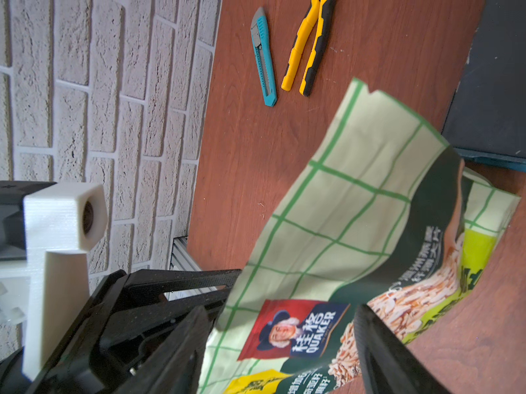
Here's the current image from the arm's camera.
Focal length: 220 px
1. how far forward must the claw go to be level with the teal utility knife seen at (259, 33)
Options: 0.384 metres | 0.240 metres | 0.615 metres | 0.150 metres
0.384 metres
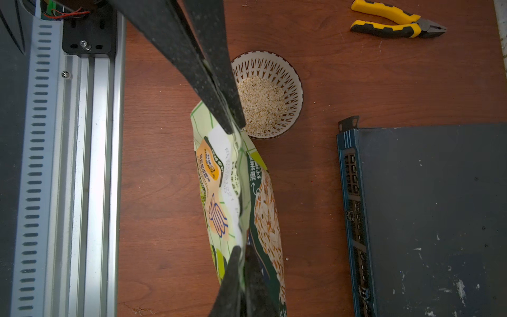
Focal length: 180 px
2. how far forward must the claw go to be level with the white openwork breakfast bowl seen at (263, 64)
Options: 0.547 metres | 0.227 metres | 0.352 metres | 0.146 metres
0.227 metres
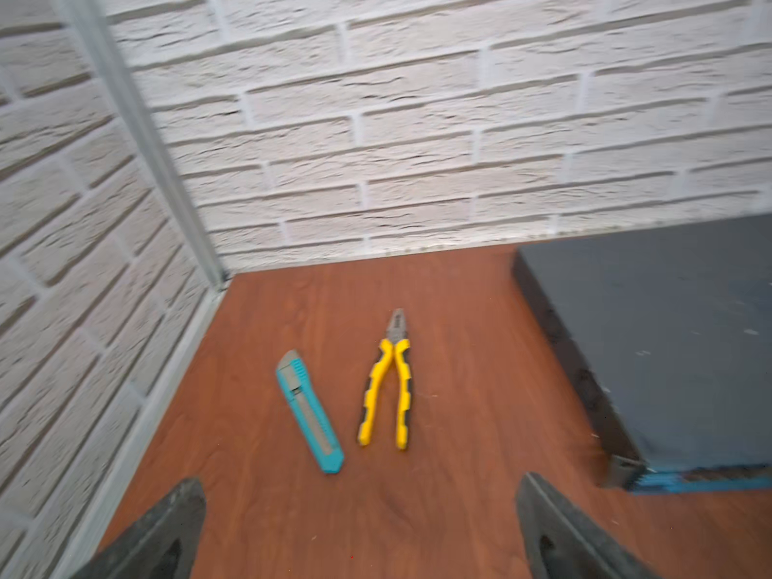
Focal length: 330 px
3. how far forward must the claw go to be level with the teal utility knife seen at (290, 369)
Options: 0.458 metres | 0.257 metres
0.257 metres
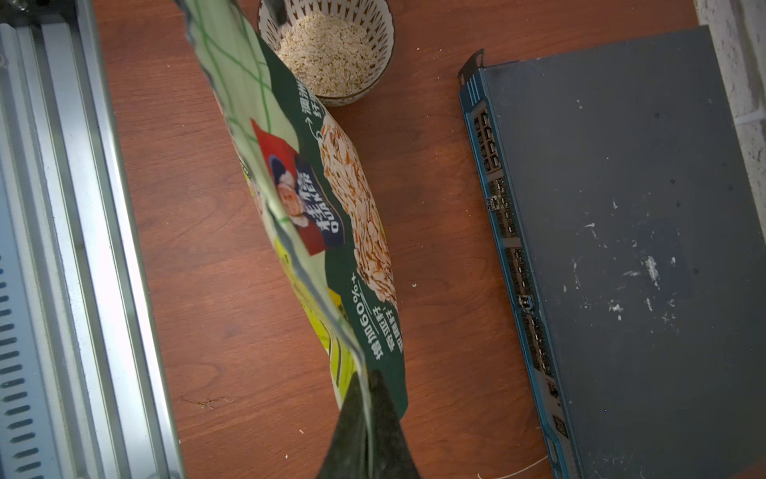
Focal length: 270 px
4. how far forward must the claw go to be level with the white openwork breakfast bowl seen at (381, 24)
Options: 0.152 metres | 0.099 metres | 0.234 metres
0.234 metres
